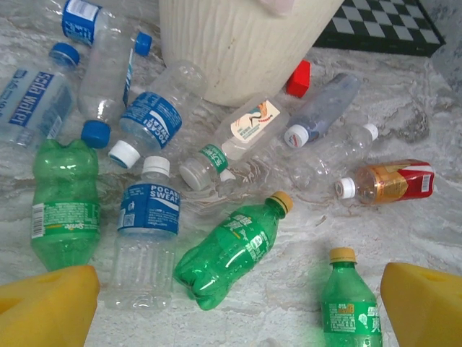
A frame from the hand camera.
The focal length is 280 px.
1. To move the green plastic bottle at [65, 240] onto the spot of the yellow cap at [339, 254] by the shortest path, which way does it go in the image, left or right?
right
2. If x runs from the photo's left edge rightward, is the green plastic bottle at [65, 240]'s x minus the yellow cap at [339, 254]'s x positive?
no
